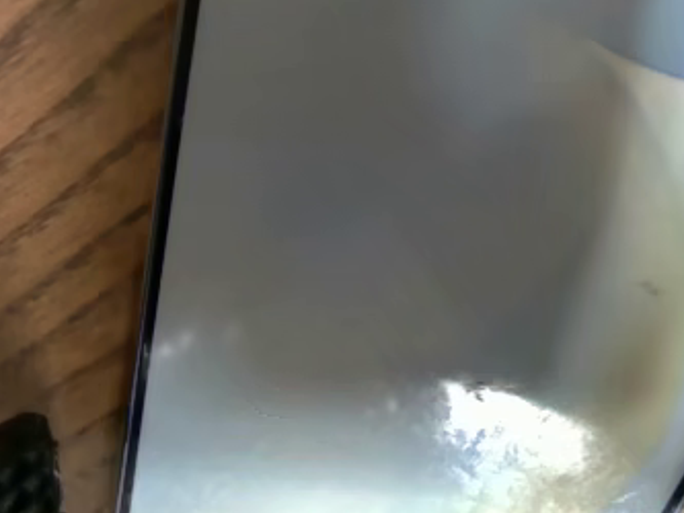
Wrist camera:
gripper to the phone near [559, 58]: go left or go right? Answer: Right
